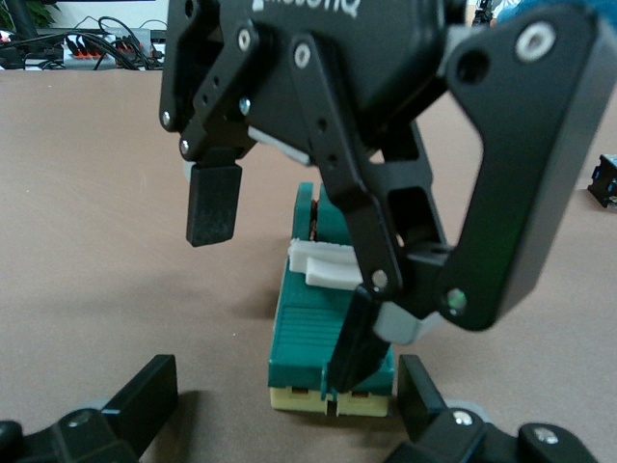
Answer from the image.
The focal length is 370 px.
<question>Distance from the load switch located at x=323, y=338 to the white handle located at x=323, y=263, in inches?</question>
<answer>1.1 inches</answer>
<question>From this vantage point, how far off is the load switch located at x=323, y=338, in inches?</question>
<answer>5.3 inches</answer>
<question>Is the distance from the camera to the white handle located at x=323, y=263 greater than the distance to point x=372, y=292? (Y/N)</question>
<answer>Y</answer>
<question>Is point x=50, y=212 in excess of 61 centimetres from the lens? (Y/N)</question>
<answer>N</answer>
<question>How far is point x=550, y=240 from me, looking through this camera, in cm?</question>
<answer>8.0 centimetres</answer>
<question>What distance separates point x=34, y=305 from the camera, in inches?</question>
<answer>7.3 inches</answer>
